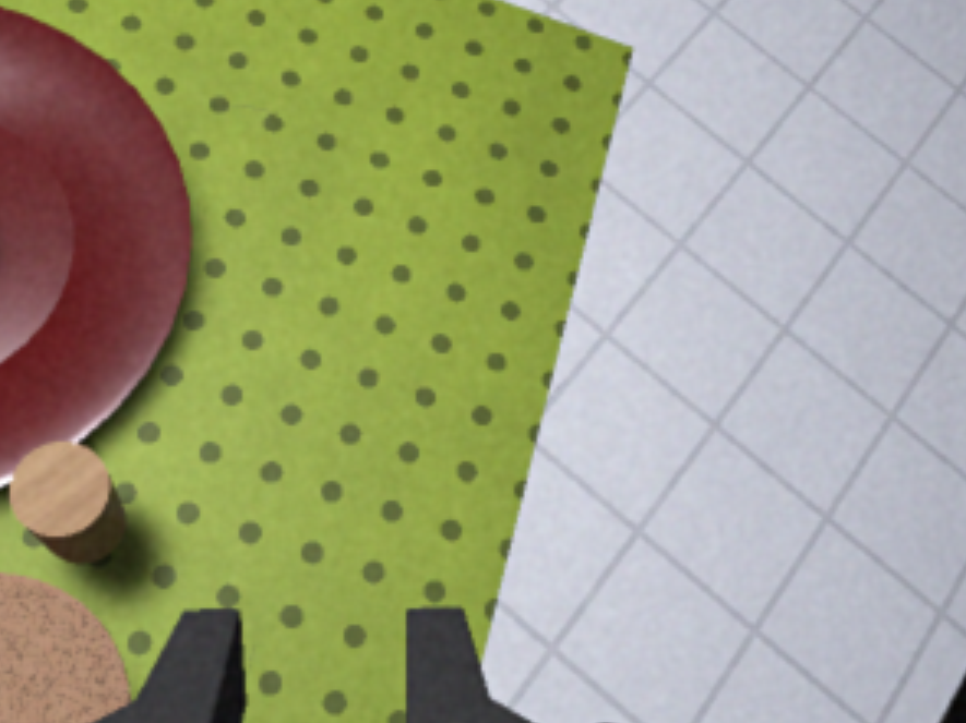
How far must the fingertips go to be at the cylinder near <67, 502>?
Around 7.9 in.
How far sideways, vertically and forward or back is the point at <466, 106> from the tool tip?
1.5 in right, then 1.0 in up, then 13.7 in forward.
